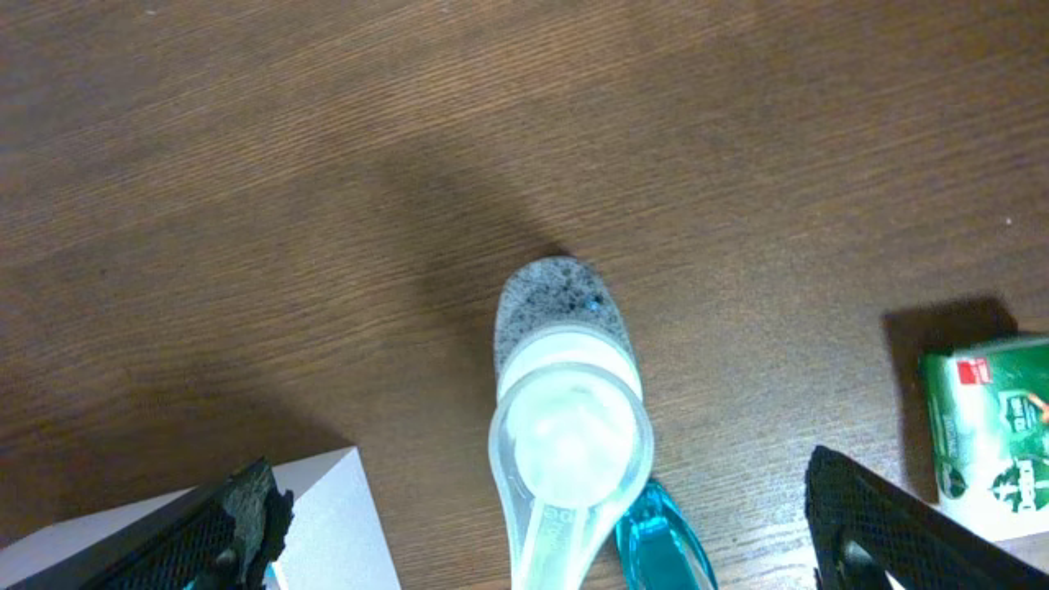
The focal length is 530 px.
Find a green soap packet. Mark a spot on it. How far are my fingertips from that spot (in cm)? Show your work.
Where the fingertips would meet: pixel (518, 488), depth ≈ 9.5 cm
Green soap packet: pixel (989, 377), depth ≈ 23.4 cm
Forward = object depth - fingertip depth = 23.4 - 9.5 = 13.9 cm
Right of the fingertips ≈ 20.9 cm
Down from the fingertips ≈ 0.3 cm
Distance = √(forward² + right² + down²) = √(13.9² + 20.9² + 0.3²) = 25.1 cm
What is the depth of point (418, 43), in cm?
27.6
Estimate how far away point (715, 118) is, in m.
0.266
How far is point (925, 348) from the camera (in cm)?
26.4
